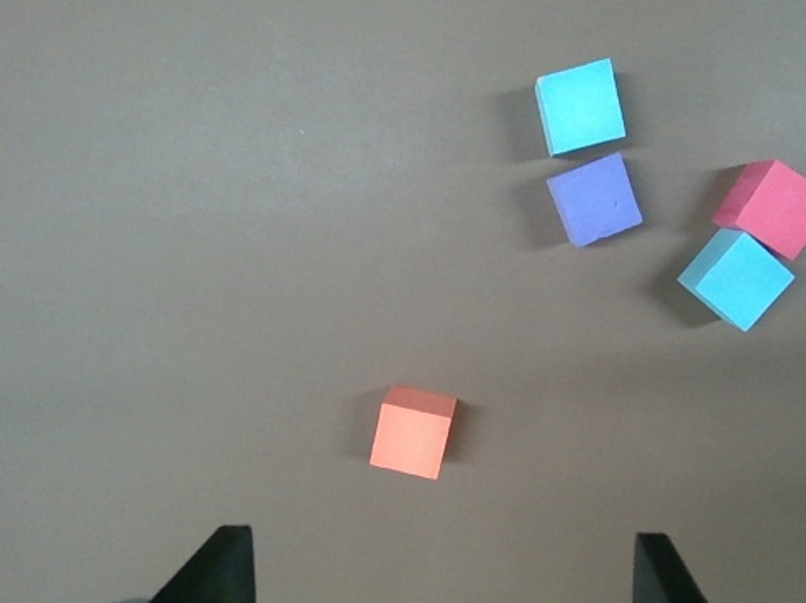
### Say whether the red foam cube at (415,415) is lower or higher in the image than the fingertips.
higher

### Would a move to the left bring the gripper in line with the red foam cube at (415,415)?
yes

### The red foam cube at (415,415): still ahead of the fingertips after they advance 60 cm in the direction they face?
no

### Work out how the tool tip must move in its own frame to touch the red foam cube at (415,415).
5.1 cm to the left, 5.5 cm down, 39.9 cm forward

